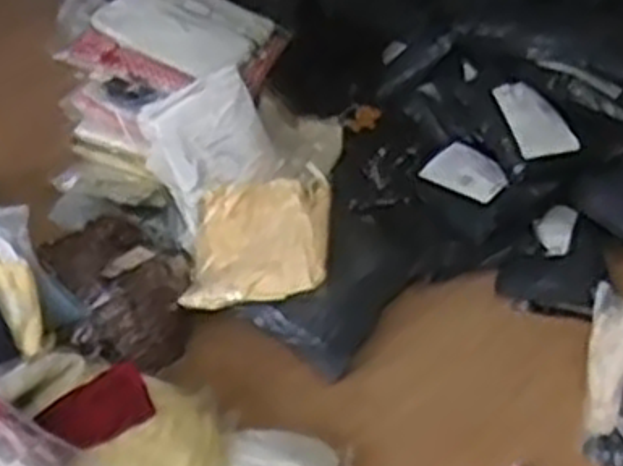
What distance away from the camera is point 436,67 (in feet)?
6.550

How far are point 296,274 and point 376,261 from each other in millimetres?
172

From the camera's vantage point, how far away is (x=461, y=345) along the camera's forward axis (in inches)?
62.52

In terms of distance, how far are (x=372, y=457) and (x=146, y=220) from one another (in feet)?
1.717

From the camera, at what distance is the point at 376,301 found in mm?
1626

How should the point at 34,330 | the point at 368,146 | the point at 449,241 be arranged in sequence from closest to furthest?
the point at 34,330
the point at 449,241
the point at 368,146

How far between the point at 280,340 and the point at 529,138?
553mm

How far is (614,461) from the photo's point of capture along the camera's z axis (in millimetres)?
1419

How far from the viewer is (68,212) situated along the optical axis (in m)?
1.735

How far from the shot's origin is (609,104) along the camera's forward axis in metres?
1.803

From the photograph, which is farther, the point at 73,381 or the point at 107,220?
the point at 107,220

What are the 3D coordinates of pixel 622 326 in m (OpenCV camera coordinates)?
(0.436, 0.131, 1.506)

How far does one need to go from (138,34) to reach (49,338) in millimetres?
524

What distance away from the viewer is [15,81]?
2.048 m

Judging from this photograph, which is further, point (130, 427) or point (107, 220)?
point (107, 220)

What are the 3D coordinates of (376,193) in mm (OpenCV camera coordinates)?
(108, -67, 1781)

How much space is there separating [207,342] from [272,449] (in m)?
0.260

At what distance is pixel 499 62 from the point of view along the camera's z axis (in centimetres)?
187.2

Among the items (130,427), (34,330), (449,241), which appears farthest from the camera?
(449,241)

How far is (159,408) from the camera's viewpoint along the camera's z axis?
52.59 inches

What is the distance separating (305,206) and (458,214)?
26.7 centimetres

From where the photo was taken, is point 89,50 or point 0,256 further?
point 89,50

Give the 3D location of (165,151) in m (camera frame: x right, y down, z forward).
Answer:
(-0.230, -0.129, 1.658)
